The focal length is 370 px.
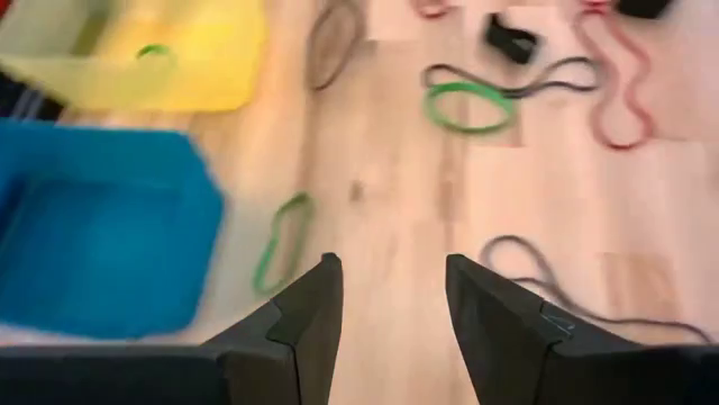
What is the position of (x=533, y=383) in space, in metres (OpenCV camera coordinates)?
(0.029, 0.030, 0.062)

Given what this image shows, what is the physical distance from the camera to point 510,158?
277mm

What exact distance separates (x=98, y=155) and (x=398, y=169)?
0.219 metres

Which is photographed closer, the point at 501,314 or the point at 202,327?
the point at 501,314

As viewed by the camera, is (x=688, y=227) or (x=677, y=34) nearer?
(x=688, y=227)

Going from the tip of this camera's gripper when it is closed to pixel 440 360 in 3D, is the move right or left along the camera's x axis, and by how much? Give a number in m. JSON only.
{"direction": "right", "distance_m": 0.039}

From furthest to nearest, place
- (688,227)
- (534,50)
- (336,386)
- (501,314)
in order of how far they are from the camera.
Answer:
(534,50)
(688,227)
(336,386)
(501,314)

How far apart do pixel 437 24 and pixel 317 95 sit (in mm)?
132

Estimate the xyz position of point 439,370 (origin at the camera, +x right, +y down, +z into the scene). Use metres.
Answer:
(0.048, 0.102, 0.225)

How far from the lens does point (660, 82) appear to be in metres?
0.294

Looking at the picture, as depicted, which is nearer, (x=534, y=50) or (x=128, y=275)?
(x=128, y=275)

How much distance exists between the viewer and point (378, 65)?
1.054 ft

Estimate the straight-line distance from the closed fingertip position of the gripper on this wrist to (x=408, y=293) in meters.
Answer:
0.142

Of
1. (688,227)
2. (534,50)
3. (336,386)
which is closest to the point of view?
(336,386)

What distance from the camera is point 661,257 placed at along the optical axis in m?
0.241

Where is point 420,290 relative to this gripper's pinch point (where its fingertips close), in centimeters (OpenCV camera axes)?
(2.9, 3.8, 13.5)

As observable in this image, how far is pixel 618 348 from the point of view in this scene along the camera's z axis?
0.055 m

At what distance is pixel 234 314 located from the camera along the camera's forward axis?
9.71 inches

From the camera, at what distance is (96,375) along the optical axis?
36mm

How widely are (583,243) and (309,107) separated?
9.18 inches

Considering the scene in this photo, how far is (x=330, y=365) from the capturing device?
8.8 centimetres

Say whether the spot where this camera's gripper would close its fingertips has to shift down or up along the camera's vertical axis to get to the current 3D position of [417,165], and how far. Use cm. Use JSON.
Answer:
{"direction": "up", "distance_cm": 5.0}

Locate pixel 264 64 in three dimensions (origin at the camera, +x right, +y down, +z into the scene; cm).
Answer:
(-9.0, -12.9, 33.1)

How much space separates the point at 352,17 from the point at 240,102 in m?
0.136

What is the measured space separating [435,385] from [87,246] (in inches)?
10.60

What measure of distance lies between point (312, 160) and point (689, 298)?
0.272 meters

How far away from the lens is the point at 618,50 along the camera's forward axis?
30.9cm
